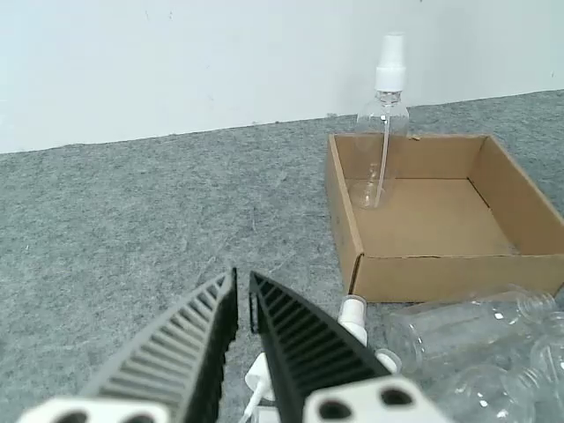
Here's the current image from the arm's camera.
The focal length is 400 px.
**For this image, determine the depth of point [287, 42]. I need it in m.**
0.512 m.

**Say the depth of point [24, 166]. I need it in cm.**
48.3 cm.

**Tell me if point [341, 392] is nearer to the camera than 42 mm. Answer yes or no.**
No.

